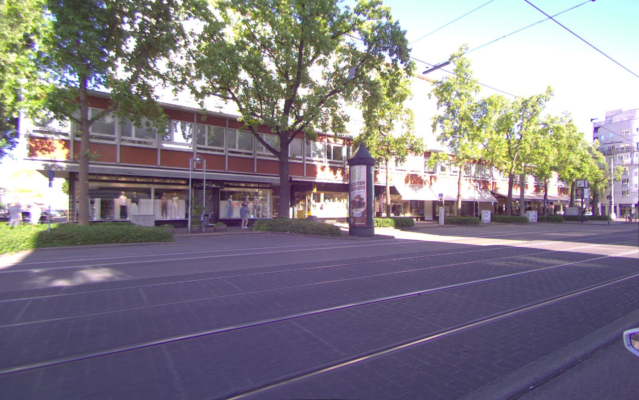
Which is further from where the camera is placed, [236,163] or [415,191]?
[415,191]

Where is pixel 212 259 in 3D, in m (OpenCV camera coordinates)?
(-3.24, 1.62, 9.70)

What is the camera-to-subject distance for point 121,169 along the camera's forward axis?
20.4 m

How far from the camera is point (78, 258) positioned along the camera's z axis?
9.91 meters

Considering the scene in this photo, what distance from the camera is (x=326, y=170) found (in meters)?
29.4

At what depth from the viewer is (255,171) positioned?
1002 inches

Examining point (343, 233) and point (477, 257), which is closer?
point (477, 257)

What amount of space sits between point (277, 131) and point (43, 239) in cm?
1351

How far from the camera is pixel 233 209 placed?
27553 mm

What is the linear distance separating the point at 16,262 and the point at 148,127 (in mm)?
10765

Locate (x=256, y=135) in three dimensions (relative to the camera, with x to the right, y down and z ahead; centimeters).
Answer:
(-434, -428, 2179)

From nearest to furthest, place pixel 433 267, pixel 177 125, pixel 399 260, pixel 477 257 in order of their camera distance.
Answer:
pixel 433 267, pixel 399 260, pixel 477 257, pixel 177 125

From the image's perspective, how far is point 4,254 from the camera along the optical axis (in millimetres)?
10618

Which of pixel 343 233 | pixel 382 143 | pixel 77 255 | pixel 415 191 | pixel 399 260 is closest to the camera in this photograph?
pixel 399 260

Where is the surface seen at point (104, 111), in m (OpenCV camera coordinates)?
(-10.68, -4.28, 16.05)

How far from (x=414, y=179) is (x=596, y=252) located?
2570 centimetres

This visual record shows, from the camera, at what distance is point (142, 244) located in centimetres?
1346

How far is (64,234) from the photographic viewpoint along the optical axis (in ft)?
42.6

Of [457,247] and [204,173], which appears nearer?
[457,247]

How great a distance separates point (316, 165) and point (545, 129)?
2900 centimetres

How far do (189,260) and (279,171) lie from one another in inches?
684

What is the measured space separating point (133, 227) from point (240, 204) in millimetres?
13399

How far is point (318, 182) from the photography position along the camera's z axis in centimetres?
3124
